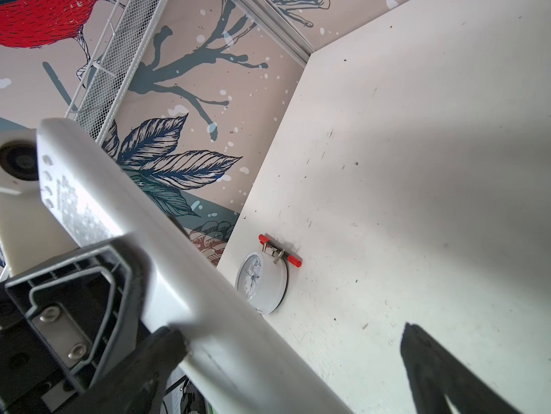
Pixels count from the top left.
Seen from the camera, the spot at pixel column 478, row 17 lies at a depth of 9 in.
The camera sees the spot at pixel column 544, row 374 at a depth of 5 in.
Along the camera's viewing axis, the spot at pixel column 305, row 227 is 14 in out.
